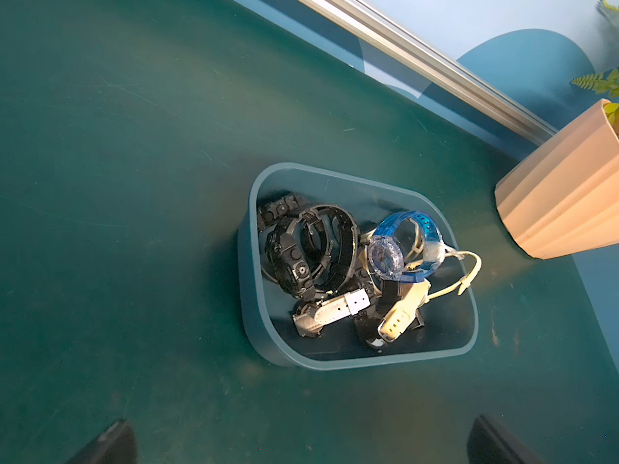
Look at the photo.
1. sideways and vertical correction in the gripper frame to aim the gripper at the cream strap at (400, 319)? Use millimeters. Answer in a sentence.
The in-plane displacement from the gripper axis to the cream strap at (400, 319) amounts to 89 mm right and 121 mm down.
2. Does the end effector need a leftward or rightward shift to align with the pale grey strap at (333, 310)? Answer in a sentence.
For alignment with the pale grey strap at (333, 310), the direction of travel is right.
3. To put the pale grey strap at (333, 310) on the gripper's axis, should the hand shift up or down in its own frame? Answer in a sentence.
In the gripper's own frame, pointing straight at the pale grey strap at (333, 310) requires the gripper to move down.
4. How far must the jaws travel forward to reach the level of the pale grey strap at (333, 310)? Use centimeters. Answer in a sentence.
The pale grey strap at (333, 310) lies ahead of the gripper tips, along the gripper axis, by 14.7 cm.
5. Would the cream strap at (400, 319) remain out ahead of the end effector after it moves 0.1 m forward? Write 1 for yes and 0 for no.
1
